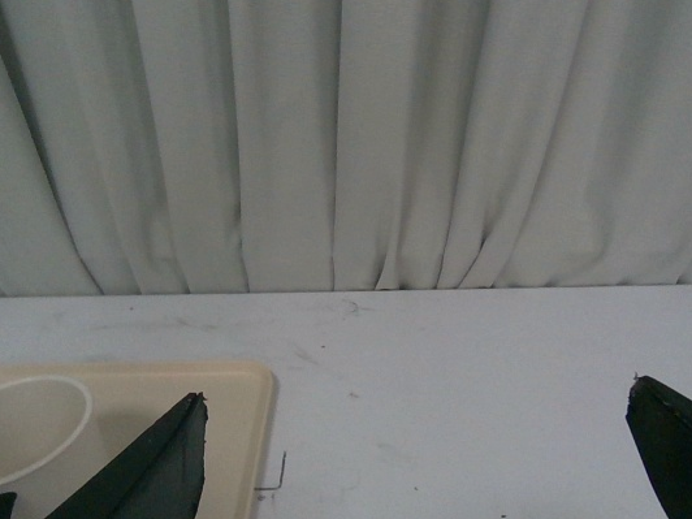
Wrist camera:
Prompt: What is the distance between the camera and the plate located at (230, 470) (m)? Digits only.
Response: 0.40

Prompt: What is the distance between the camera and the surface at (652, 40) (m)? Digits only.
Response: 0.47

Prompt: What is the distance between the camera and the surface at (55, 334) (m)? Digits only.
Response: 0.56

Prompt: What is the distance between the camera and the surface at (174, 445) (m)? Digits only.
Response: 0.08

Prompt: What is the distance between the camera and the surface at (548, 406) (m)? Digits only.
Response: 0.45

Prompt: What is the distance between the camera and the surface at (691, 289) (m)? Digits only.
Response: 0.62

